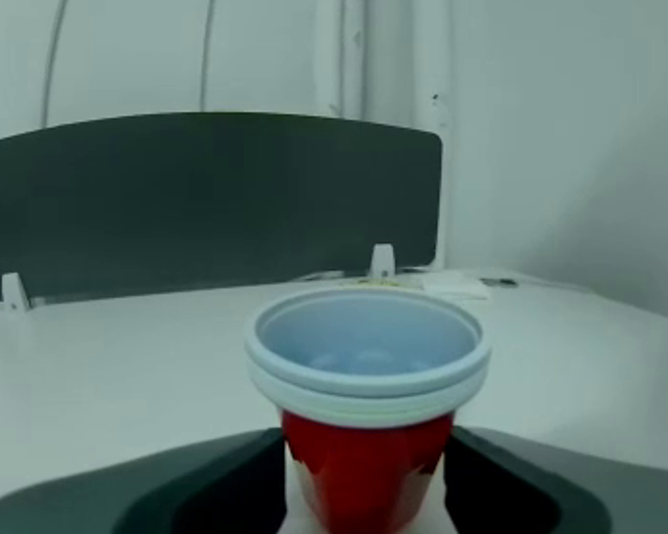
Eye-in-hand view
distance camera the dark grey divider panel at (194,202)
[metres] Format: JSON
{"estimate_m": 0.400}
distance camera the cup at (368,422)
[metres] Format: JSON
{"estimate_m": 0.060}
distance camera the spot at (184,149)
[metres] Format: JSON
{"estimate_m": 0.380}
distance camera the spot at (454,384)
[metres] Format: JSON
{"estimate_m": 0.062}
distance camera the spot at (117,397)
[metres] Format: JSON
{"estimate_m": 0.196}
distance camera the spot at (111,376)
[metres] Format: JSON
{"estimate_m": 0.224}
